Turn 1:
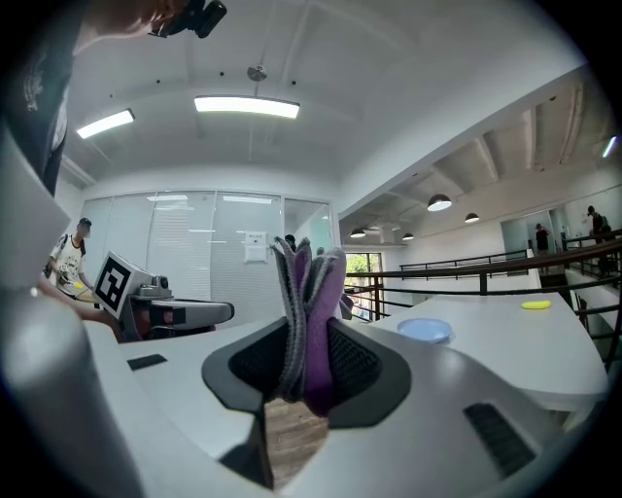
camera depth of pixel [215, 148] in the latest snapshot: 2.19 m
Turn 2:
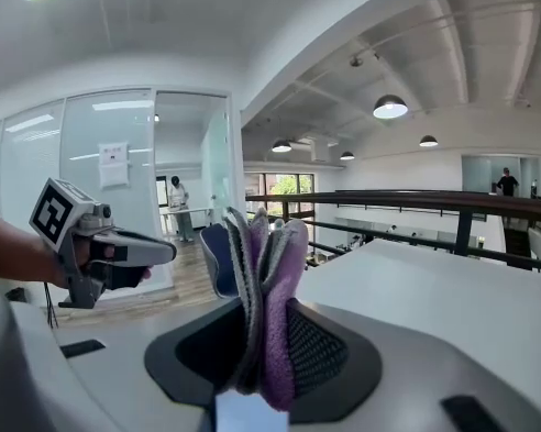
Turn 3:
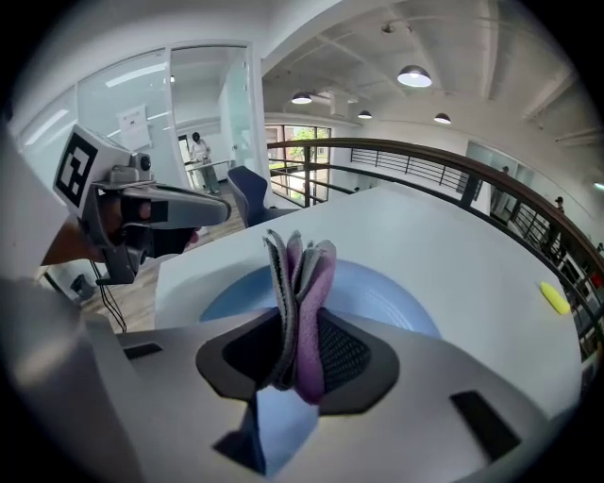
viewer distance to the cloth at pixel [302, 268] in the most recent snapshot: 0.10 m
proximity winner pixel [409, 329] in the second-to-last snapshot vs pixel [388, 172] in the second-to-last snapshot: pixel [409, 329] in the second-to-last snapshot
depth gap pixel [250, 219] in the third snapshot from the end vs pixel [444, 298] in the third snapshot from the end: 1.33 m
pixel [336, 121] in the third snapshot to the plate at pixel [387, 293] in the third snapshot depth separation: 4.82 m
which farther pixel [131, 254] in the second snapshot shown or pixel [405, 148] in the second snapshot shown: pixel [405, 148] in the second snapshot shown
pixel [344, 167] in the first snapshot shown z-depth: 2.76 m
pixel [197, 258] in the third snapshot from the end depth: 1.89 m
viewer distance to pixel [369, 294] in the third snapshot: 0.16 m
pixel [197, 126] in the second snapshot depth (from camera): 1.92 m
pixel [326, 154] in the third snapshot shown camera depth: 6.58 m
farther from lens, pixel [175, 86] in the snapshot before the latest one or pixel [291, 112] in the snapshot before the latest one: pixel [291, 112] in the snapshot before the latest one
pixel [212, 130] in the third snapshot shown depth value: 3.37 m
